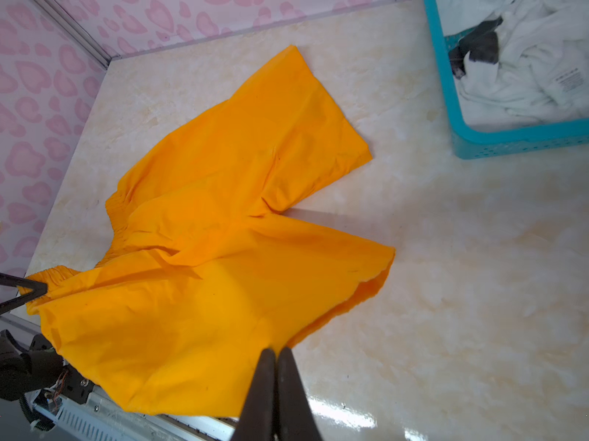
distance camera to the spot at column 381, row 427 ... 32 centimeters.
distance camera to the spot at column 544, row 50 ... 34 centimeters.
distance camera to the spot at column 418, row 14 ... 47 centimeters.
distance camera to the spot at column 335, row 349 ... 35 centimeters.
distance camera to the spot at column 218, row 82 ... 56 centimeters.
